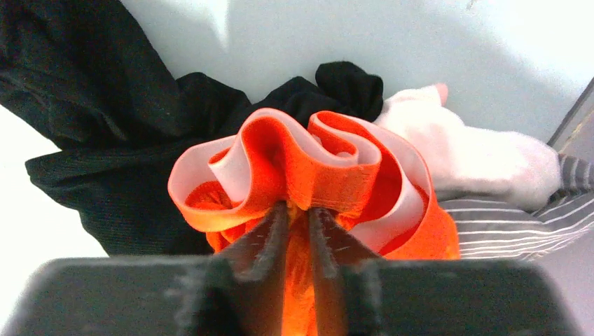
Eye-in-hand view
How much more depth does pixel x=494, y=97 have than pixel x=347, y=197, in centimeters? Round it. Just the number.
8

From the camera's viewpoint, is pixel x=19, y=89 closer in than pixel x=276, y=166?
no

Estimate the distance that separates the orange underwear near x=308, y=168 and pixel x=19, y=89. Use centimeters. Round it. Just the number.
15

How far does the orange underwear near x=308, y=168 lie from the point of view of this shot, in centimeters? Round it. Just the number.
11

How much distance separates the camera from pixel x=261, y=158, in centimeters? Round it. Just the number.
11

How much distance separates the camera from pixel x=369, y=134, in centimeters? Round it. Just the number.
12

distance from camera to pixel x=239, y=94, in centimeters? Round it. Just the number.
17

